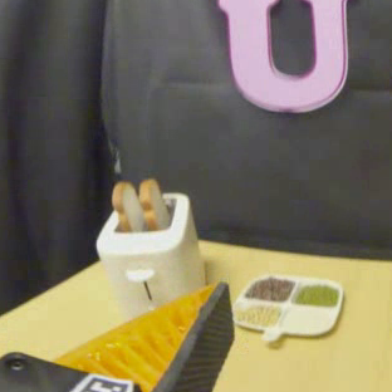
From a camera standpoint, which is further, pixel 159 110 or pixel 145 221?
pixel 159 110

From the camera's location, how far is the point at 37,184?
97.9 cm

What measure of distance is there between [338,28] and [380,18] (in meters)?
0.081

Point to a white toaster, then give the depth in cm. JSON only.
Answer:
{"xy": [150, 254], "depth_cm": 55.7}

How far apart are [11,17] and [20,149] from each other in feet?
1.166

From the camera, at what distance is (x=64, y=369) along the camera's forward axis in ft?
0.294

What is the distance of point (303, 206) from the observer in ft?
2.640

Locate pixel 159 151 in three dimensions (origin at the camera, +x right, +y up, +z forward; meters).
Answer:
(-0.090, 0.116, 0.973)

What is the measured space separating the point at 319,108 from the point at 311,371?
525 millimetres

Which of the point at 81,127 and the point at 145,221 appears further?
the point at 81,127

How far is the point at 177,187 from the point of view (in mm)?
973

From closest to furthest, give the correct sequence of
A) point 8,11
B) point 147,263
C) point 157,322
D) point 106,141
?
1. point 157,322
2. point 147,263
3. point 8,11
4. point 106,141

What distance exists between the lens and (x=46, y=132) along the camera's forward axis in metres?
0.969

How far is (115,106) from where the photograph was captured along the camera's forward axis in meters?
1.024

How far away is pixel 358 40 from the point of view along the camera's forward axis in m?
0.643

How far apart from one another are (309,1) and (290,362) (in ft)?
2.298

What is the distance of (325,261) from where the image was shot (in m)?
0.704

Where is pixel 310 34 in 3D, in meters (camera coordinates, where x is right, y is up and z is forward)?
(0.204, 0.347, 0.694)
